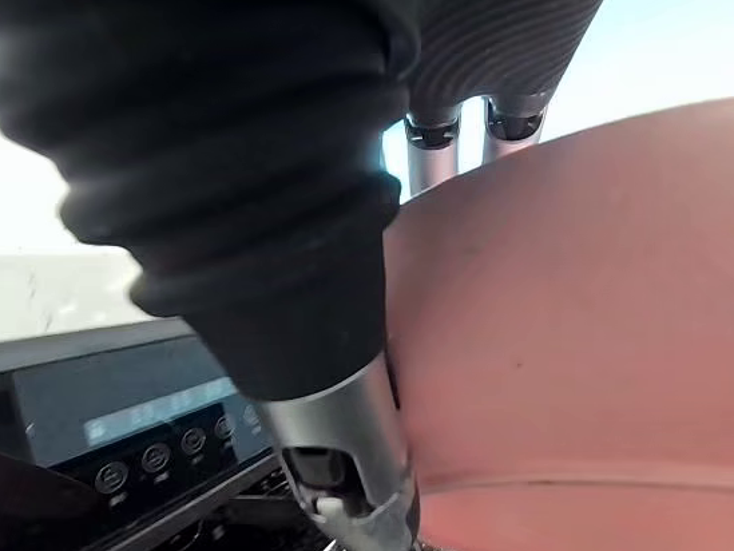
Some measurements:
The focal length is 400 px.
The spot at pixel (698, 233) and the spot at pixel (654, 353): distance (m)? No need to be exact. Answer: About 0.02m.
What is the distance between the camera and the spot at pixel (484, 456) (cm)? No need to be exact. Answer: The spot at pixel (484, 456) sits about 7cm away.
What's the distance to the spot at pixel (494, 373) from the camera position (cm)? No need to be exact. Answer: Estimated at 7cm.
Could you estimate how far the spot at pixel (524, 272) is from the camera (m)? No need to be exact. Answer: Estimated at 0.07m.
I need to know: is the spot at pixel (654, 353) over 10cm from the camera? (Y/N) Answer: N
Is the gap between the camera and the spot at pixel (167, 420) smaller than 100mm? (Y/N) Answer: N
